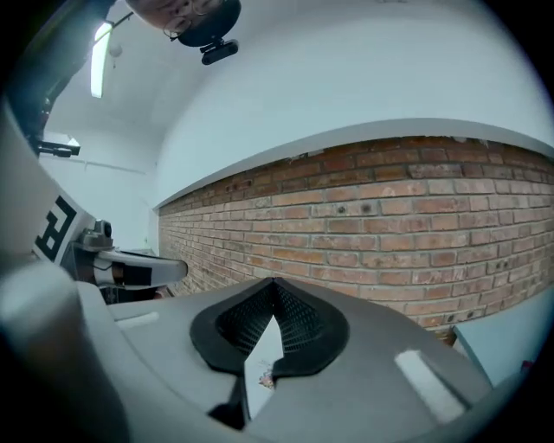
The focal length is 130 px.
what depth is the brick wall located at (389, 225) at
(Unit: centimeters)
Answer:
33.7 centimeters
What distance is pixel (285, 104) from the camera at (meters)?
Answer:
0.401 meters
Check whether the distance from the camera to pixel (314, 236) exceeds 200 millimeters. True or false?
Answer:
true
